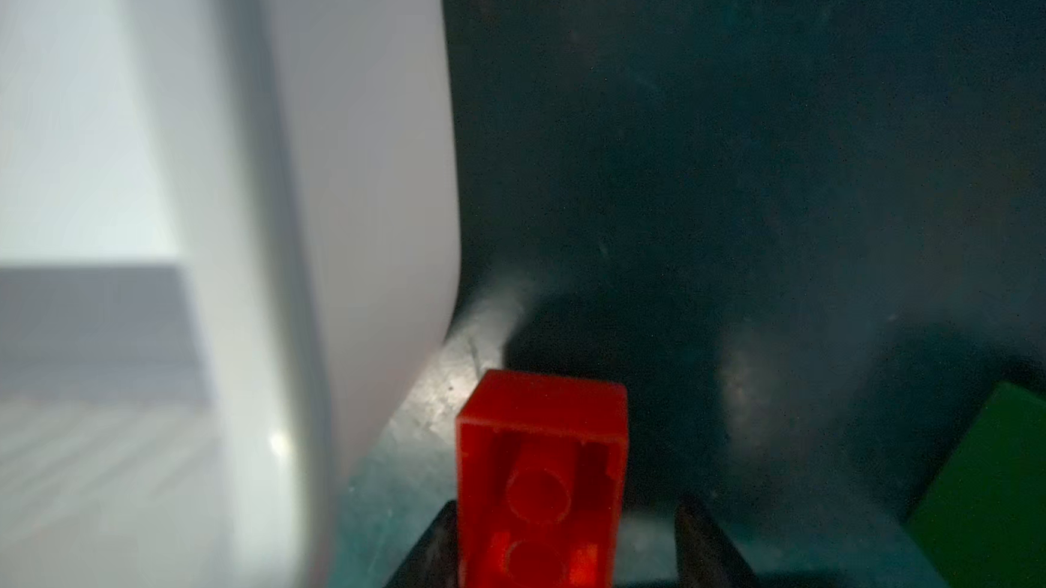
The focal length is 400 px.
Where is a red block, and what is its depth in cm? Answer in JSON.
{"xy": [541, 428], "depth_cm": 7.4}
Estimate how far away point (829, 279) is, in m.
0.082
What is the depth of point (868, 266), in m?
0.081
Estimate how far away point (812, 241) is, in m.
0.081
